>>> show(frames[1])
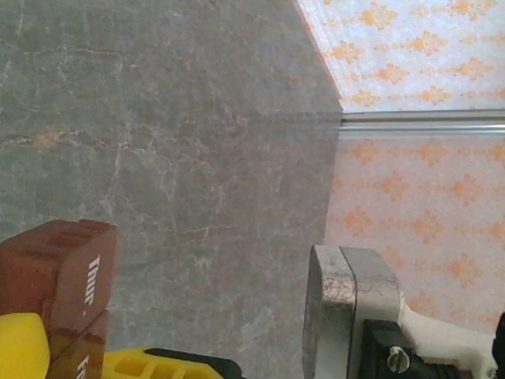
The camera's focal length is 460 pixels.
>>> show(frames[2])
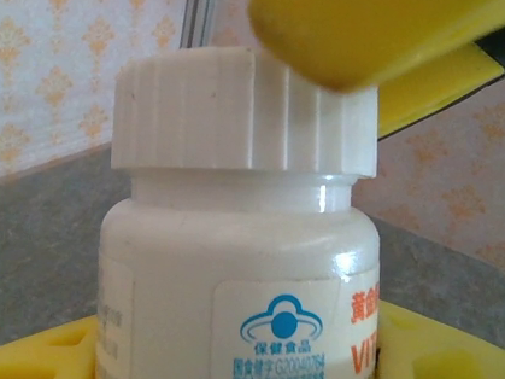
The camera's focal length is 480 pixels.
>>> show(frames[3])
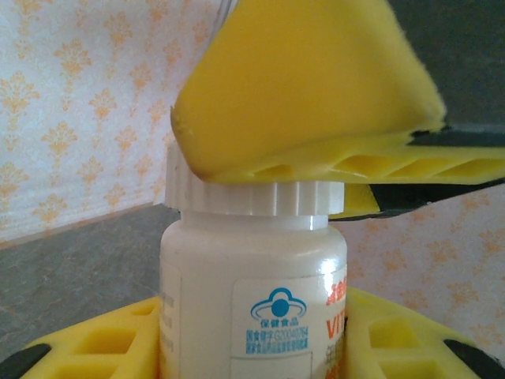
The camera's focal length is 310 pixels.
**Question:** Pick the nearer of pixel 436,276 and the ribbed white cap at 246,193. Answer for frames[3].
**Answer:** ribbed white cap at 246,193

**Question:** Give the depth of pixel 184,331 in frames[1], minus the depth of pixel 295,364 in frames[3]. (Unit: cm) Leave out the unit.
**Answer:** 35

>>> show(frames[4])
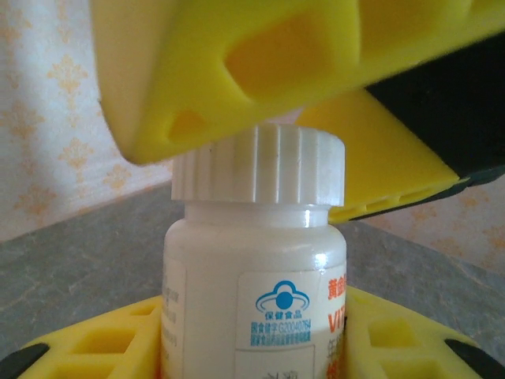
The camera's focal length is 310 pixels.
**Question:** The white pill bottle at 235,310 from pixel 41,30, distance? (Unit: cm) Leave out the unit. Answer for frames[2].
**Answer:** 58

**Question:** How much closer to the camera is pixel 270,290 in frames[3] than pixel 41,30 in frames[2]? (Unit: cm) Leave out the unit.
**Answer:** 48

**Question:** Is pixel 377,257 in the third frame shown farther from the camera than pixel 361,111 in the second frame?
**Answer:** Yes

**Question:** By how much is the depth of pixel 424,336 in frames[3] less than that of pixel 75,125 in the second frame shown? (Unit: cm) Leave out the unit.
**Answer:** 58

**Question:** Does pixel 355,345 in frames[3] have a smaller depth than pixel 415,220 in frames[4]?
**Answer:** Yes

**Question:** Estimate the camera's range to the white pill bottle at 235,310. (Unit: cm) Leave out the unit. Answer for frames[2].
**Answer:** 6

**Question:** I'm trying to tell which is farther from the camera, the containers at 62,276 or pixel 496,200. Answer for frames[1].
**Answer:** pixel 496,200

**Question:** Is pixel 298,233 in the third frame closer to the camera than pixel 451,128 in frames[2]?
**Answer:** Yes

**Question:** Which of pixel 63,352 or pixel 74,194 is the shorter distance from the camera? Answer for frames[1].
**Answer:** pixel 63,352

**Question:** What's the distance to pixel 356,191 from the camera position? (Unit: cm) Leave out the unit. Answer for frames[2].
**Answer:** 76

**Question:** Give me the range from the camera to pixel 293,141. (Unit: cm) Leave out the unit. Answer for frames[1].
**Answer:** 63

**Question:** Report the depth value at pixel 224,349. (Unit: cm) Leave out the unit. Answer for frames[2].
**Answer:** 6

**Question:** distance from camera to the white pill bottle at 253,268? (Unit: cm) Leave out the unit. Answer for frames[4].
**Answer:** 6

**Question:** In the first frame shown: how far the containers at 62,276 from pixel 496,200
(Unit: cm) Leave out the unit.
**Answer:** 79

